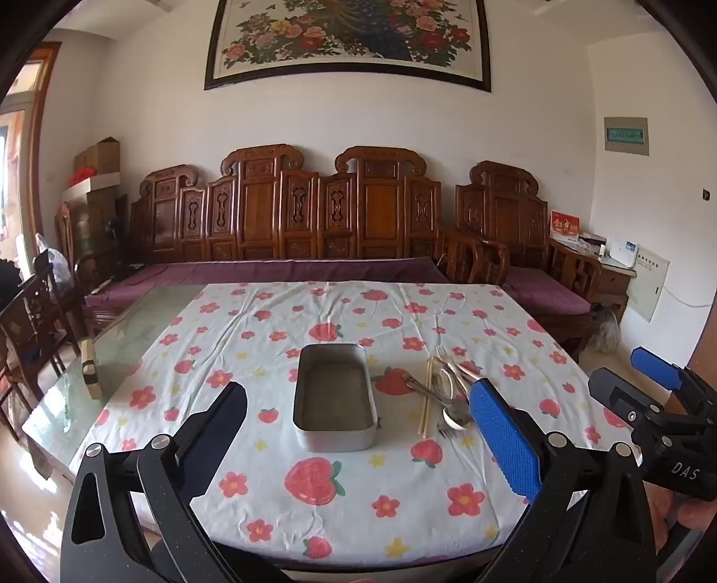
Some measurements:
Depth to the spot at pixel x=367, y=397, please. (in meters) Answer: 0.471 meters
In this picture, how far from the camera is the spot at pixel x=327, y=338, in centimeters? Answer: 63.5 centimeters
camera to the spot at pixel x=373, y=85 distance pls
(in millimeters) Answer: 1223 millimeters
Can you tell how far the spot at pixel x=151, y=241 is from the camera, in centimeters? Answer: 146.2 centimeters
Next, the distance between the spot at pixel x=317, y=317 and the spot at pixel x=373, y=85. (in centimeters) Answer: 141.2 centimeters
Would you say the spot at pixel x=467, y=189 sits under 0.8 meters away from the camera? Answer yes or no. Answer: no
